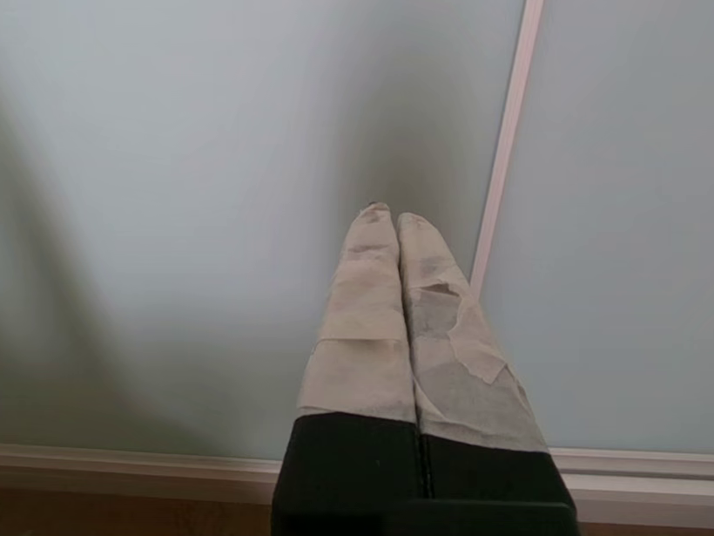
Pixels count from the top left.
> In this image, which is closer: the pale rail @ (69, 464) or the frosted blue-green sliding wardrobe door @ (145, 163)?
frosted blue-green sliding wardrobe door
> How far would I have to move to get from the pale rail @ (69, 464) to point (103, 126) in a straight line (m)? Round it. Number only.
0.54
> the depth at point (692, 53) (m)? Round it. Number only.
0.44
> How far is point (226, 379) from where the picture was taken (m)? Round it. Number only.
0.70
